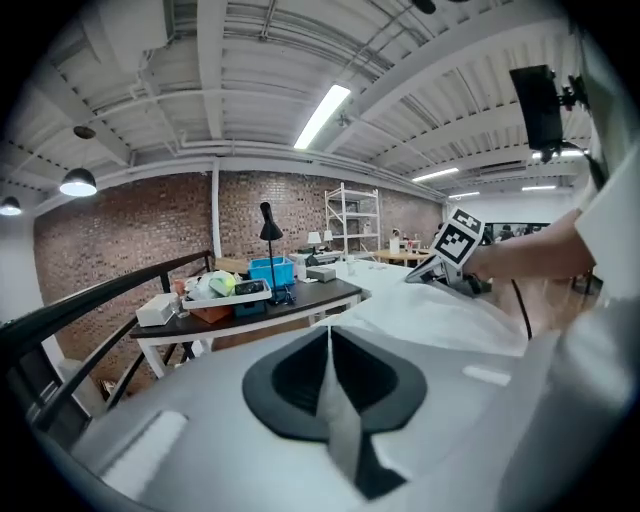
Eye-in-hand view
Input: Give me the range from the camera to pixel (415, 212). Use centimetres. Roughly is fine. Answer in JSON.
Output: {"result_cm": 490}
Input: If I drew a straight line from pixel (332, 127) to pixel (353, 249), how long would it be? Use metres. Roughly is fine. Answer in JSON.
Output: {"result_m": 2.60}
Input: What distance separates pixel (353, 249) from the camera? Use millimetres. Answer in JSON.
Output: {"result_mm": 3626}
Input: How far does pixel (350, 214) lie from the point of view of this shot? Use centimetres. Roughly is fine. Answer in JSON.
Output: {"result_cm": 278}
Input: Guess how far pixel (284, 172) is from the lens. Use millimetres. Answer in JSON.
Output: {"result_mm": 2747}
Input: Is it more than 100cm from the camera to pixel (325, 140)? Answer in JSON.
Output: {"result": true}
